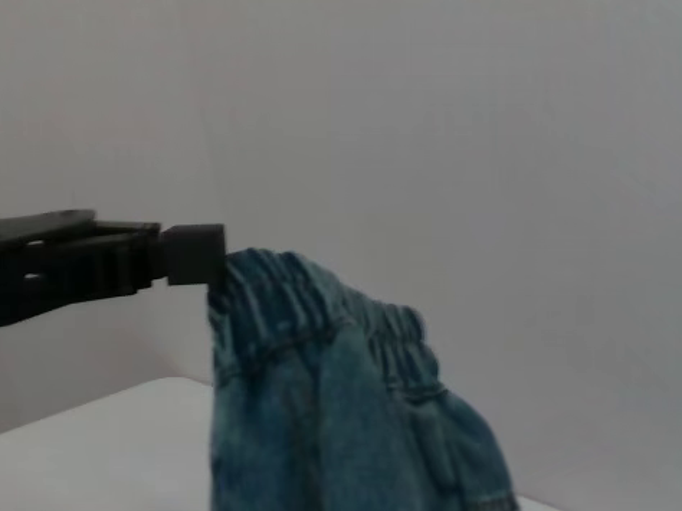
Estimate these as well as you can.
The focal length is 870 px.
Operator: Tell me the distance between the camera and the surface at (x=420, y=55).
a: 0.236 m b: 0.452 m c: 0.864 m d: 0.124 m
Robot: b
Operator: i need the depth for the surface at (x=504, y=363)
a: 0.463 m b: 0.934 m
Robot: a
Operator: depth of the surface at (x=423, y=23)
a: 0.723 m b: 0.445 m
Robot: b
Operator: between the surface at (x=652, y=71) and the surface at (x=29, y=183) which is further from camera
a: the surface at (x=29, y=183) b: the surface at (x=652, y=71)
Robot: a
